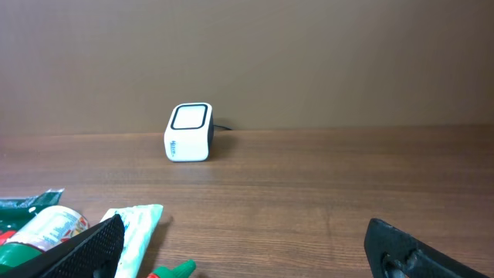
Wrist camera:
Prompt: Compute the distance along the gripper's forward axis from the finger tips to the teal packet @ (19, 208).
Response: Roughly 0.221 meters ahead of the tips.

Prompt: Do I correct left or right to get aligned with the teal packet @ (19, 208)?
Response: Should be left.

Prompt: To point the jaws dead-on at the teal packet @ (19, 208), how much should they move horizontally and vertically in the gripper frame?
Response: The gripper should go 0.340 meters to the left and 0.180 meters down.

